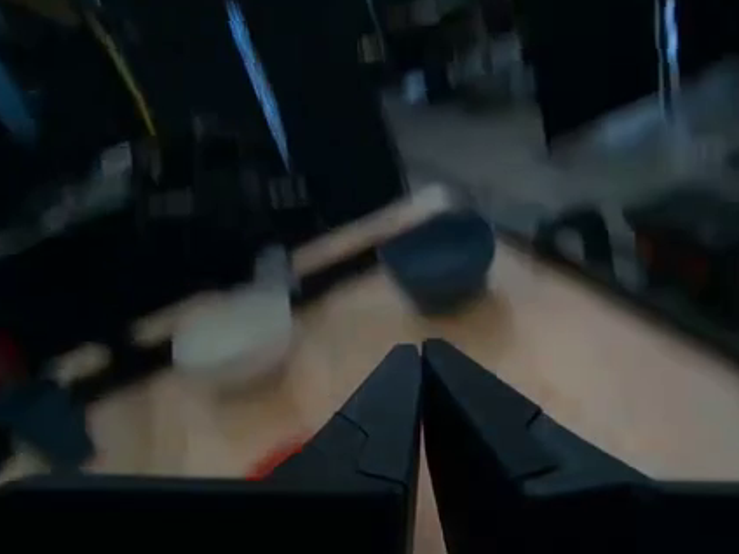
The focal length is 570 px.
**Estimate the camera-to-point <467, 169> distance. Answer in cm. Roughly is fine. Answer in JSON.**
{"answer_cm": 357}

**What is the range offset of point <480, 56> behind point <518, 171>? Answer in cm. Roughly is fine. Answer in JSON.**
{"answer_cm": 147}

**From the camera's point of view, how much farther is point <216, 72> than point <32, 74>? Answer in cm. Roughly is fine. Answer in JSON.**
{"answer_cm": 129}

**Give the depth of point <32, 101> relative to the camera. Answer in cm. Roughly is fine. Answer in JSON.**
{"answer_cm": 113}

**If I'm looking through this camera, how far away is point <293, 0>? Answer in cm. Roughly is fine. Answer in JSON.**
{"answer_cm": 253}

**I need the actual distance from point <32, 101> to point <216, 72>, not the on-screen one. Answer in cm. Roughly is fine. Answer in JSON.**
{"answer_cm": 148}

